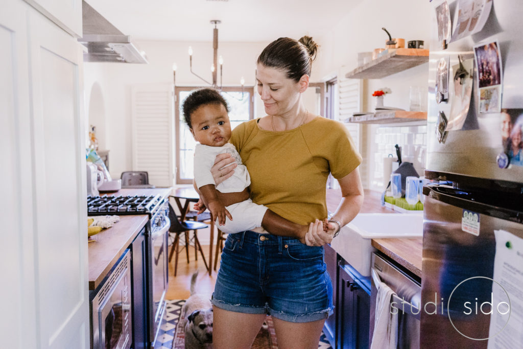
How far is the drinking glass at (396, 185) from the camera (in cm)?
273.0
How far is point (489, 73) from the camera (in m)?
0.811
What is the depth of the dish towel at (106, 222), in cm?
210.4
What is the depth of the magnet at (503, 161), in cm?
77.2
